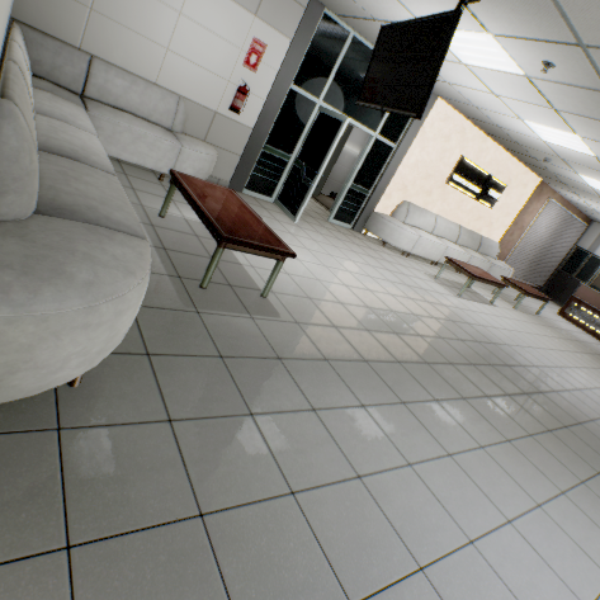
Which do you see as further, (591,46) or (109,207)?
(591,46)

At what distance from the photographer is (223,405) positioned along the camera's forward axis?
239 cm

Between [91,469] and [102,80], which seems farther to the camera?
[102,80]

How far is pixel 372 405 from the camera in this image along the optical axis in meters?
3.17

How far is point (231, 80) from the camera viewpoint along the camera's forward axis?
5.98 metres

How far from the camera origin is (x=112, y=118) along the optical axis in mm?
4720

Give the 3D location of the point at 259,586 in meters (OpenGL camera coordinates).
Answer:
(-0.16, -1.08, -1.67)

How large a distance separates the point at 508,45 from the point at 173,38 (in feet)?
14.0

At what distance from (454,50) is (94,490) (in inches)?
239

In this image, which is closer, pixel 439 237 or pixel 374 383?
pixel 374 383

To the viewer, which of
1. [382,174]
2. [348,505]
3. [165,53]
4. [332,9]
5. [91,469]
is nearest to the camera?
[91,469]

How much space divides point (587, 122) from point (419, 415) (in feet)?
16.0

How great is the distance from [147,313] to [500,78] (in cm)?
553

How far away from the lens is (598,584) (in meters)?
2.68

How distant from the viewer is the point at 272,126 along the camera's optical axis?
267 inches

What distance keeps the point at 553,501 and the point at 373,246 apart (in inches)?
237

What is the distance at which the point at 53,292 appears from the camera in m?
1.52

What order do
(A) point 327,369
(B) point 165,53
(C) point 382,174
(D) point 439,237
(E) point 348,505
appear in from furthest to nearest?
(D) point 439,237 > (C) point 382,174 > (B) point 165,53 > (A) point 327,369 > (E) point 348,505

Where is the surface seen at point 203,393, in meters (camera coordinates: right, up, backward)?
(-0.56, -0.52, -2.39)

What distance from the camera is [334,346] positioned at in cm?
370

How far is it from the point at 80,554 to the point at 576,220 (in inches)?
670

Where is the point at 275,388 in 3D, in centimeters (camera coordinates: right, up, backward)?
(-16, -57, -276)

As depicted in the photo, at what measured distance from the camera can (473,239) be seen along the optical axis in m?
11.5
